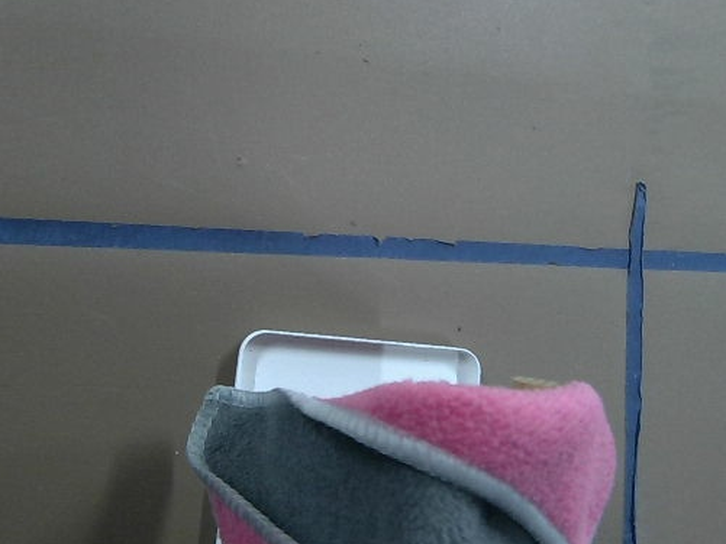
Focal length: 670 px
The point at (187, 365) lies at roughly 0.27 metres from the camera.
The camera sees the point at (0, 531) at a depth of 0.25 metres.
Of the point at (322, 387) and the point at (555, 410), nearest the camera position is the point at (555, 410).
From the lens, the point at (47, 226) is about 0.26 metres away.
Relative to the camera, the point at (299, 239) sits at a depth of 0.29 metres.
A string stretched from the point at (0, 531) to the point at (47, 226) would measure 0.12 metres.
